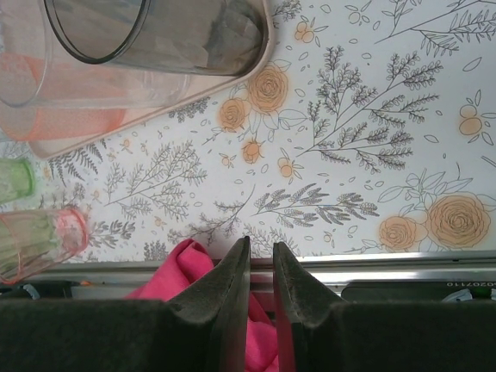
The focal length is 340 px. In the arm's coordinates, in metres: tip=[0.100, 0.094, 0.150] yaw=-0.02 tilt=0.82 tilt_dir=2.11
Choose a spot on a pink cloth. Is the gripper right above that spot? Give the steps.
Pink cloth: pixel (190, 271)
Where the gripper would land: (351, 198)
Gap right in the picture ≈ -0.134 m
Gap up in the picture ≈ -0.075 m
Picture right, in the arm's axes = (cos(yaw), sin(yaw)) = (cos(-0.02), sin(-0.02)) = (1.000, -0.020)
Picture up, in the arm's axes = (-sin(yaw), cos(yaw)) = (0.020, 1.000)
Move = gap right × picture right + gap up × picture up = -0.134 × (1.000, -0.020) + (-0.075) × (0.020, 1.000) = (-0.136, -0.072) m
Goal = tip + move = (0.100, 0.094) + (-0.136, -0.072) = (-0.036, 0.022) m
Distance to move = √((-0.136)² + (-0.072)²) = 0.154 m
Lined up (within 0.02 m)? 0.154 ≥ 0.02, so no
